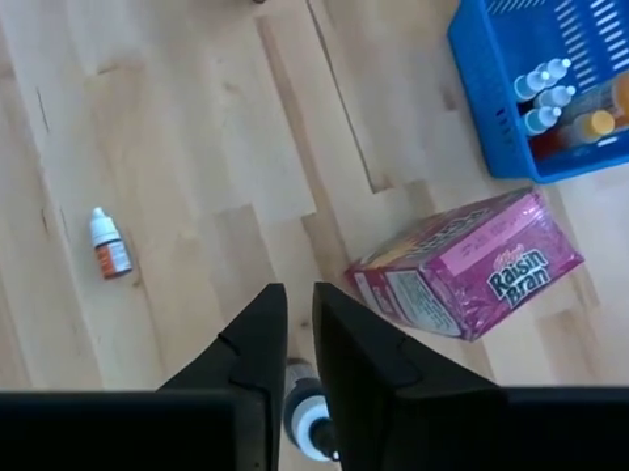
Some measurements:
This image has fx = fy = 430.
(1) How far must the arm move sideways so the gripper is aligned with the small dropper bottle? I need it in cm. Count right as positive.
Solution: -11.4
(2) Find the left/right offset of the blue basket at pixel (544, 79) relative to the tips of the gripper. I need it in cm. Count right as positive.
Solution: +17.7
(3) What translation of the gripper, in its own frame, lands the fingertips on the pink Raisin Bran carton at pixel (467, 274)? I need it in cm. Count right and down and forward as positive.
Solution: (+7.7, +2.6, +7.3)
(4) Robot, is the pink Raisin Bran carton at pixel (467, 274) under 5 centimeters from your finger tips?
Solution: no
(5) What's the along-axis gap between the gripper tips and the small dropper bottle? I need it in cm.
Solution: 16.3
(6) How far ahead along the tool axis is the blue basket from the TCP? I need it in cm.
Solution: 21.0
